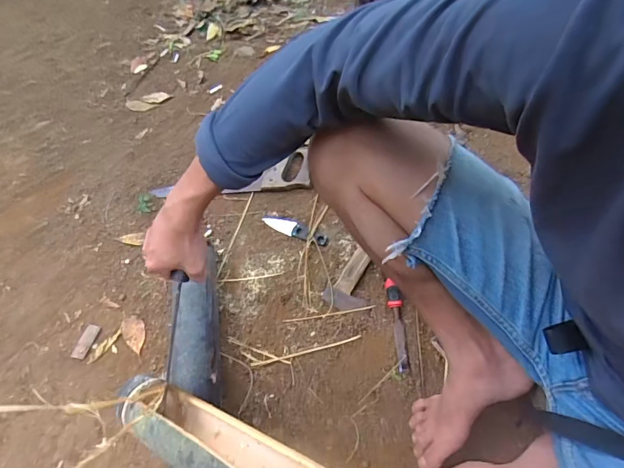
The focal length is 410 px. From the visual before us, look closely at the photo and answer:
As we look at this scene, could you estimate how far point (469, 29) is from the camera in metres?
0.26

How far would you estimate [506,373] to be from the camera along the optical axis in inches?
23.13

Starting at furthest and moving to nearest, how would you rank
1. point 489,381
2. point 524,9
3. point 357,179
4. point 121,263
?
point 121,263, point 489,381, point 357,179, point 524,9

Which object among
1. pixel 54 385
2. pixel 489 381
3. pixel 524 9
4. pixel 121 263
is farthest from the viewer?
pixel 121 263

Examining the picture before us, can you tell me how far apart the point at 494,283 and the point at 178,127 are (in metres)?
0.90

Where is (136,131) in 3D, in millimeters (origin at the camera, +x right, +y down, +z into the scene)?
(-473, -277, 1115)

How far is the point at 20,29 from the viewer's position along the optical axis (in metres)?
1.54

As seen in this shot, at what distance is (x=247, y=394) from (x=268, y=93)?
52.8 centimetres

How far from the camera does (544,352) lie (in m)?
0.49

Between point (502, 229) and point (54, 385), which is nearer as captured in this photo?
point (502, 229)

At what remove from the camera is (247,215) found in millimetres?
908

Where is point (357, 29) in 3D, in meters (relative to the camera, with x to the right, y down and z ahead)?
(0.037, -0.167, 0.338)

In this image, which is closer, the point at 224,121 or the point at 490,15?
the point at 490,15

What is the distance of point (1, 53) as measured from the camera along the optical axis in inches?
56.96

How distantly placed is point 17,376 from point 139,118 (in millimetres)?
700

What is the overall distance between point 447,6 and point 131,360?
0.76 meters

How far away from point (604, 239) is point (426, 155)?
0.22 m

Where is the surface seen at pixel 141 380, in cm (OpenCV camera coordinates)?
(-25.3, 21.8, 61.4)

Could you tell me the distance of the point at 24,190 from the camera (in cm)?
102.4

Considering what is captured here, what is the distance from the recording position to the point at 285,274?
0.83 m

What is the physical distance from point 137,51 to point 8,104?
41.5cm

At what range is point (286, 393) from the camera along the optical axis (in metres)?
0.71

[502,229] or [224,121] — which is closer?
[224,121]
